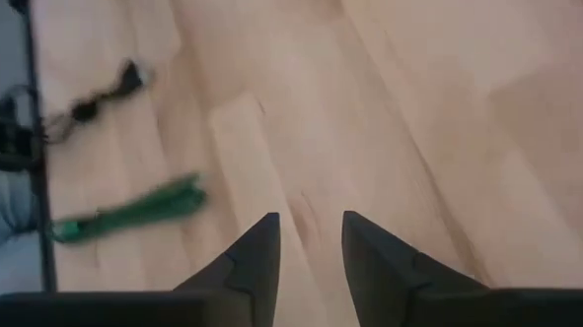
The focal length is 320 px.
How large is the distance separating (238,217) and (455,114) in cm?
16.0

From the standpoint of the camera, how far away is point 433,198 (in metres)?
0.192

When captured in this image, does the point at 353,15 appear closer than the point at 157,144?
Yes

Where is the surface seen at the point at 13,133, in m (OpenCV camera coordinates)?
(-0.285, -0.031, 0.317)

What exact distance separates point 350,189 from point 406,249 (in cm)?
13.4

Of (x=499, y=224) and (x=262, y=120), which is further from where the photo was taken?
(x=262, y=120)

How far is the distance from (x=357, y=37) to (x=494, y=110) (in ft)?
0.336

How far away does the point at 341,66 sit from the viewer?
232 millimetres

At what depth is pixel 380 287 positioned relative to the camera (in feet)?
0.245

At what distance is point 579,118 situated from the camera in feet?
0.576

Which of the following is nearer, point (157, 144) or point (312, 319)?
point (312, 319)

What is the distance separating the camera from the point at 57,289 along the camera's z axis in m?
0.286

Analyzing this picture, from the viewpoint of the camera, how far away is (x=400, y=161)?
0.204m

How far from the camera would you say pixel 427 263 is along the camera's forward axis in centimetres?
6.9

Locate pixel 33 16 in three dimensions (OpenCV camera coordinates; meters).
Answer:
(-0.335, -0.191, 0.404)

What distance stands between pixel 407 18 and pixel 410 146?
91 mm

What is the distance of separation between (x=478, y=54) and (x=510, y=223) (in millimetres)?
103

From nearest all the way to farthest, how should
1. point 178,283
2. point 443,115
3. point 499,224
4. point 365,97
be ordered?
point 499,224 < point 443,115 < point 365,97 < point 178,283

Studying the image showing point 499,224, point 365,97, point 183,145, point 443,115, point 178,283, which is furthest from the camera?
point 183,145

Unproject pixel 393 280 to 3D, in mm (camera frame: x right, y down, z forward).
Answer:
(22, 25, 68)

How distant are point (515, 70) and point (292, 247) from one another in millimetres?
174

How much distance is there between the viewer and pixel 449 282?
6.2 cm

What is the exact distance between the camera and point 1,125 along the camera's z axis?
1.024 feet
